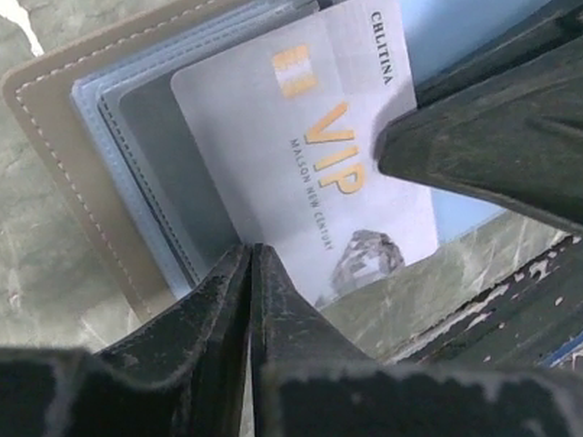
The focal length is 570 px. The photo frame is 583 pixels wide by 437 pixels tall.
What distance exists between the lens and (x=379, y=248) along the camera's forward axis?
166 millimetres

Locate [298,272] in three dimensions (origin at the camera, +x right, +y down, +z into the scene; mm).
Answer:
(2, 15, 161)

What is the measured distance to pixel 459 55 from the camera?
0.508ft

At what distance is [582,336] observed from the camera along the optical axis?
267mm

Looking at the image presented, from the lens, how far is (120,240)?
142 mm

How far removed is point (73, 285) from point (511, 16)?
0.456ft

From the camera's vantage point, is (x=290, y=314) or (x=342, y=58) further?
(x=342, y=58)

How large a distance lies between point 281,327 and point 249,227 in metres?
0.061

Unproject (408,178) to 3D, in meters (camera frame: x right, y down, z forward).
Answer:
(0.029, -0.010, 0.142)

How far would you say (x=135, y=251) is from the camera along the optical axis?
0.477ft

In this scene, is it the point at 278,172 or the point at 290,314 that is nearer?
the point at 290,314

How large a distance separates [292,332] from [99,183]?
7.0 cm

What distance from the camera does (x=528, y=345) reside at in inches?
9.93

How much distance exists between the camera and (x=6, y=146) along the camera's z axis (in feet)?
0.397

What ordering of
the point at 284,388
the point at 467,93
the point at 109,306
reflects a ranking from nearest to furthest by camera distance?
the point at 284,388, the point at 467,93, the point at 109,306

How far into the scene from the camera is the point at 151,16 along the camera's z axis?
0.403 feet

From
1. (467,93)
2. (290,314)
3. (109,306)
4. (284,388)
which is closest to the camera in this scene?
(284,388)

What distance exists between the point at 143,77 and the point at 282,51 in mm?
32

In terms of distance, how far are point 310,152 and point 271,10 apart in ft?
0.116

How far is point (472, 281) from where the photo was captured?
0.711 feet

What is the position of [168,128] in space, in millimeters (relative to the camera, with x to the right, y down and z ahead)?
(-29, -21, 132)

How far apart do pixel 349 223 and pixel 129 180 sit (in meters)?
0.060
